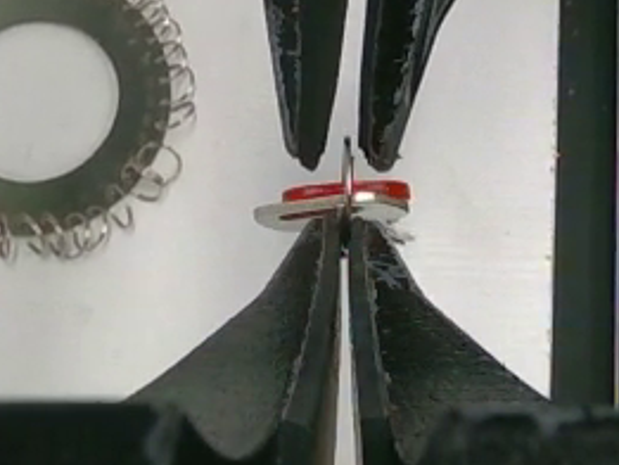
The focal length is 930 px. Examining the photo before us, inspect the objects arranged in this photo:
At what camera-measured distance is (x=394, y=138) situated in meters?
0.159

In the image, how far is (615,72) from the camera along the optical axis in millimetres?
482

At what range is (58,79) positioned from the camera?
481mm

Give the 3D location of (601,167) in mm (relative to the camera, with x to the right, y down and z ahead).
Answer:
(151, -34, 474)

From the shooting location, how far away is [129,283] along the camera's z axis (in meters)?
0.465

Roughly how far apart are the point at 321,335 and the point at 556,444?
65 mm

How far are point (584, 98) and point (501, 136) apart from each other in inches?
1.97

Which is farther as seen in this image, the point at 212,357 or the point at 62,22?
the point at 62,22

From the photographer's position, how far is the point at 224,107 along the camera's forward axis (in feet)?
1.567

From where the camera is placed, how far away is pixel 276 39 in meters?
0.151

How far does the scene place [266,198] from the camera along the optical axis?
1.544 ft

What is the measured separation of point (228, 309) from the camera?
0.463m

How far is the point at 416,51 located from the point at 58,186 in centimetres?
35.5

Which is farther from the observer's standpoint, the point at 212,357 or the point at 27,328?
the point at 27,328

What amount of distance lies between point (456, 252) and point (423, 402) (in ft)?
1.285

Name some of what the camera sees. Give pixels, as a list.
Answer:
- tag (373,193)
- keyring (22,103)

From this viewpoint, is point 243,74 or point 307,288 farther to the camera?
point 243,74

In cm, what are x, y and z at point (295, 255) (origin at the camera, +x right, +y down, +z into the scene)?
(-0.2, 0.3, 12.5)
